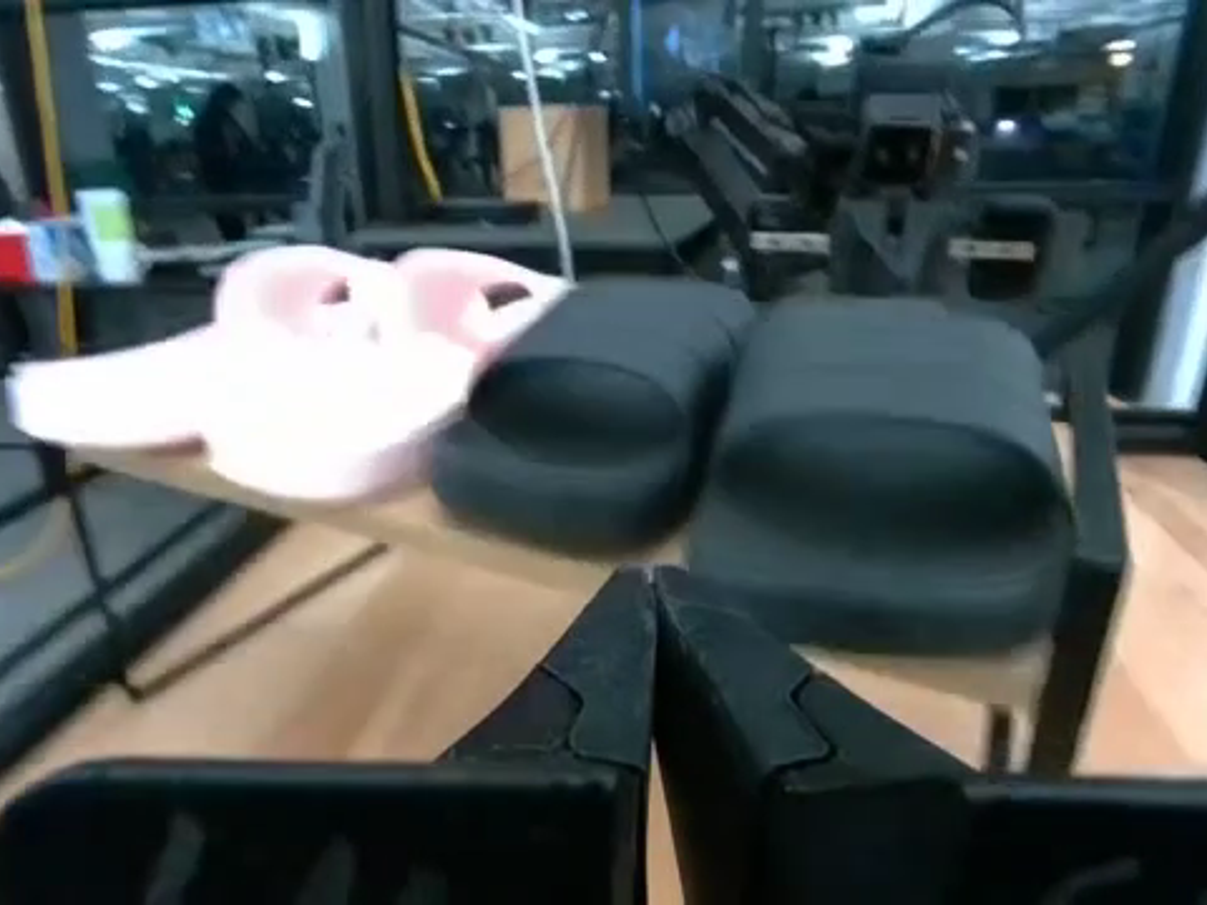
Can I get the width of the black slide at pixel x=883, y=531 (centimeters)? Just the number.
8.4
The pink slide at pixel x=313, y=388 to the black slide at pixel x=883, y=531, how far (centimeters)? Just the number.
22.1
